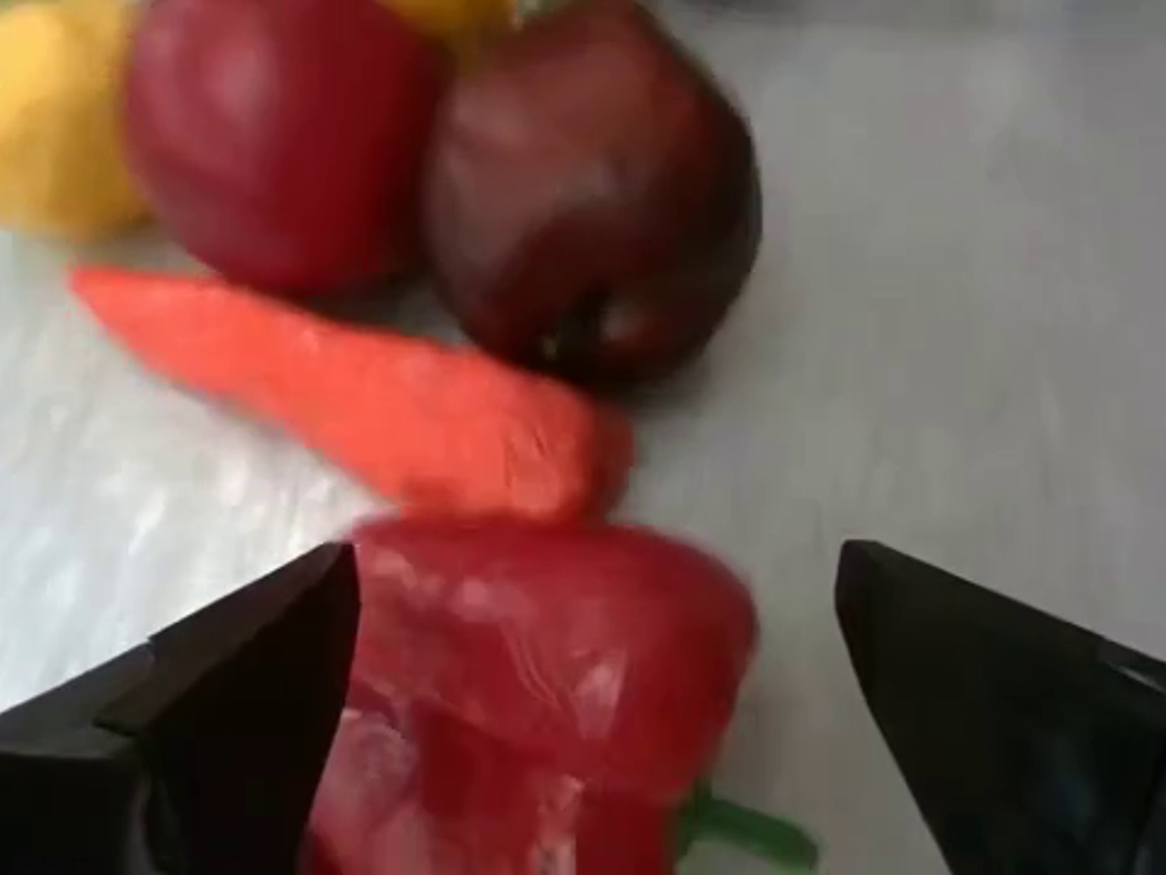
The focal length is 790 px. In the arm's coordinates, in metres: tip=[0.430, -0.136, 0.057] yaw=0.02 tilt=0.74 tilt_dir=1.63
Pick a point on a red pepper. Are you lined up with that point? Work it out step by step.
Red pepper: at (542, 669)
Where the gripper would land if lowered straight down: (597, 582)
Gap right in the picture ≈ -0.007 m
Gap up in the picture ≈ -0.012 m
Picture right, in the arm's axes = (cos(yaw), sin(yaw)) = (cos(0.02), sin(0.02)) = (1.000, 0.020)
Picture up, in the arm's axes = (-sin(yaw), cos(yaw)) = (-0.020, 1.000)
Move = gap right × picture right + gap up × picture up = -0.007 × (1.000, 0.020) + (-0.012) × (-0.020, 1.000) = (-0.007, -0.012) m
Goal = tip + move = (0.430, -0.136) + (-0.007, -0.012) = (0.423, -0.148) m
Distance to move = √((-0.007)² + (-0.012)²) = 0.014 m
Lined up (within 0.02 m)? 0.014 < 0.02, so yes
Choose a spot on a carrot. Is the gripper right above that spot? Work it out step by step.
Carrot: at (360, 402)
Where the gripper would land if lowered straight down: (597, 582)
Gap right in the picture ≈ -0.042 m
Gap up in the picture ≈ 0.042 m
Picture right, in the arm's axes = (cos(yaw), sin(yaw)) = (cos(0.02), sin(0.02)) = (1.000, 0.020)
Picture up, in the arm's axes = (-sin(yaw), cos(yaw)) = (-0.020, 1.000)
Move = gap right × picture right + gap up × picture up = -0.042 × (1.000, 0.020) + 0.042 × (-0.020, 1.000) = (-0.043, 0.041) m
Goal = tip + move = (0.430, -0.136) + (-0.043, 0.041) = (0.387, -0.095) m
Distance to move = √((-0.043)² + 0.041²) = 0.059 m
Lined up (within 0.02 m)? 0.059 ≥ 0.02, so no
